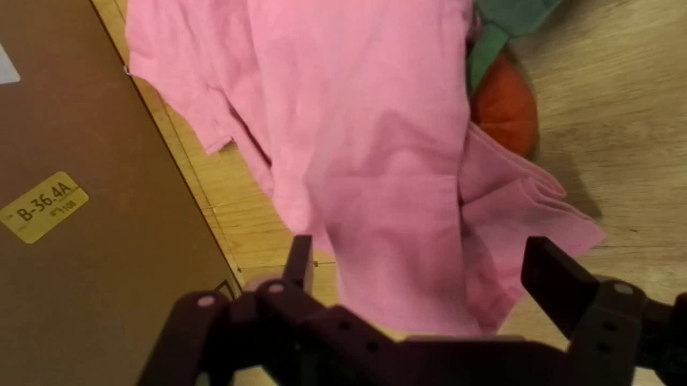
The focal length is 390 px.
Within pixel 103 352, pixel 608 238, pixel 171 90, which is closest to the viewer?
pixel 608 238

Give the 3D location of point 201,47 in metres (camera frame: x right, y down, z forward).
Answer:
(-0.100, -0.102, 0.271)

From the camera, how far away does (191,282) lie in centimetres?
33.1

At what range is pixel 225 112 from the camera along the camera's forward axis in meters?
0.28

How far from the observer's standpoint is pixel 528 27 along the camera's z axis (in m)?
0.14

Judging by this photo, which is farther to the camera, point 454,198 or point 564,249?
point 564,249

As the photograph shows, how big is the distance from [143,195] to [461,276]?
0.834ft

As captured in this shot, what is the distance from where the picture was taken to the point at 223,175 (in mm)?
329

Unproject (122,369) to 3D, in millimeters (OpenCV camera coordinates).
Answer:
(-154, 120, 272)

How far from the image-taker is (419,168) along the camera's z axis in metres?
0.16

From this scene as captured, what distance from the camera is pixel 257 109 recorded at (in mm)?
260

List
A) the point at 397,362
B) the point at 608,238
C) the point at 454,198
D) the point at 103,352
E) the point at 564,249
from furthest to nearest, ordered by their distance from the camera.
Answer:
the point at 103,352 > the point at 608,238 > the point at 564,249 > the point at 454,198 > the point at 397,362

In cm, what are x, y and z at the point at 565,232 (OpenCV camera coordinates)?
(10.2, 1.7, 18.2)

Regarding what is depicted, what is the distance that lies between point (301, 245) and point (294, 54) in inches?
4.60

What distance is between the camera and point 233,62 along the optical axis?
25.1cm

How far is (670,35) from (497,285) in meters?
0.14

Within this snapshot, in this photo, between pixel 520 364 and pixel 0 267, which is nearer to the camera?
pixel 520 364

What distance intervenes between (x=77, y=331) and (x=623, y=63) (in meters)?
0.35

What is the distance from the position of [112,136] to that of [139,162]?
0.03 metres

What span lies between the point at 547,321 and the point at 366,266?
148mm

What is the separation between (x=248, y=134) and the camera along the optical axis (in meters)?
0.28

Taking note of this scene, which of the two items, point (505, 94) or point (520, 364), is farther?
point (505, 94)

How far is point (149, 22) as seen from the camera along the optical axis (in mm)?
287
